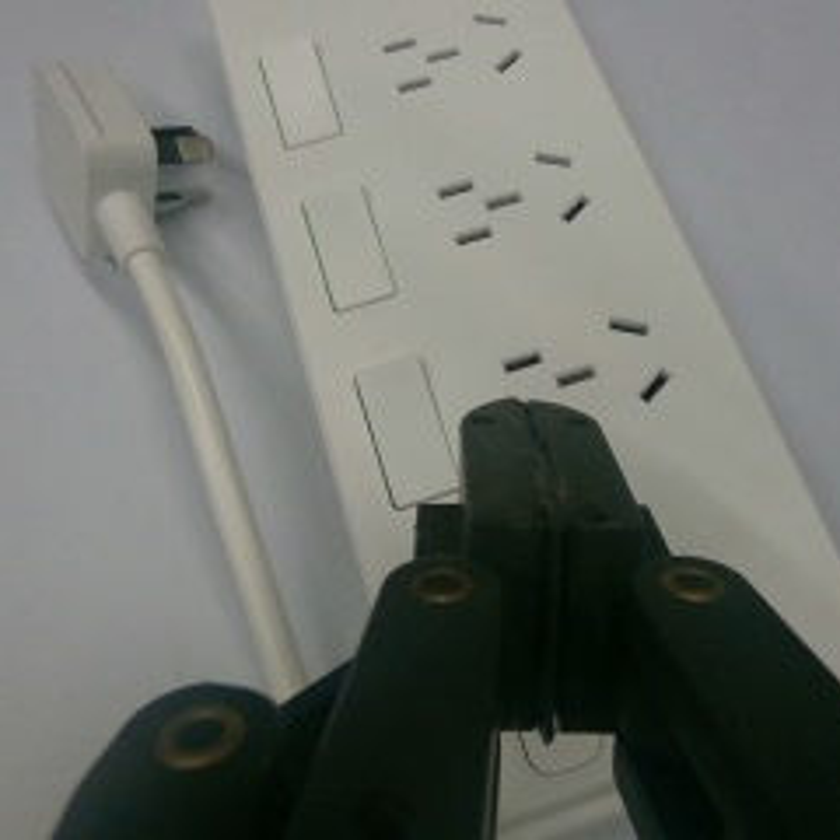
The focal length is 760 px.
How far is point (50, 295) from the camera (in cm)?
19.4
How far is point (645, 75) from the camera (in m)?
0.211
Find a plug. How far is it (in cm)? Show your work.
Pixel: (106, 152)
Opposite edges: (65, 65), (147, 204)
Apparent size = √((147 - 65)² + (204 - 65)²) = 161 px
Actual size ≈ 3.8 cm
Distance from the camera = focal length × actual size / apparent size = 760 × 3.8 / 161 = 17.9 cm
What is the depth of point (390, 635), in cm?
6.5
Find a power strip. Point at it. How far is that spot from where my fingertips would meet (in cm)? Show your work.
Where the fingertips would meet: pixel (517, 463), depth ≈ 11.2 cm
Power strip: pixel (488, 267), depth ≈ 16.2 cm
Forward = object depth - fingertip depth = 16.2 - 11.2 = 5.0 cm
Right of the fingertips ≈ -0.2 cm
Down from the fingertips ≈ -3.9 cm
Total distance = √(forward² + right² + down²) = √(5.0² + (-0.2)² + (-3.9)²) = 6.3 cm
